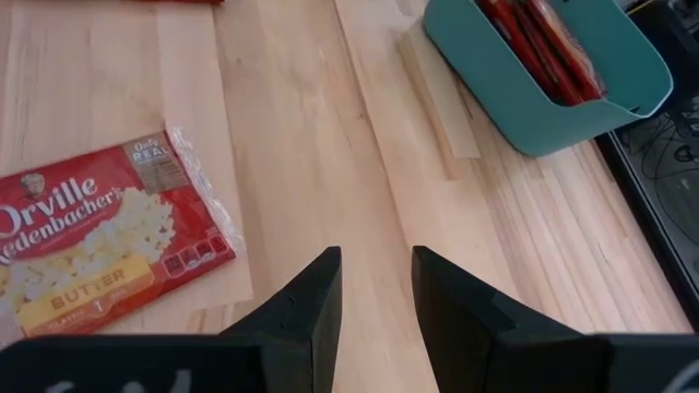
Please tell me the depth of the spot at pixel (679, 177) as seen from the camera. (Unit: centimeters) Roughly 238.7 centimeters
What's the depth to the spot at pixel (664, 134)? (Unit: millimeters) Roughly 2408 millimeters
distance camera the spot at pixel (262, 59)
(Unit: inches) Roughly 12.9 inches
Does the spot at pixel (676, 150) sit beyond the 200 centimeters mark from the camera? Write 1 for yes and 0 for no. 1
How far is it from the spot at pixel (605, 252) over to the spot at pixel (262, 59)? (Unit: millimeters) Roughly 451 millimeters
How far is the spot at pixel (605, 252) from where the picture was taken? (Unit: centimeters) Roughly 42.7 centimeters
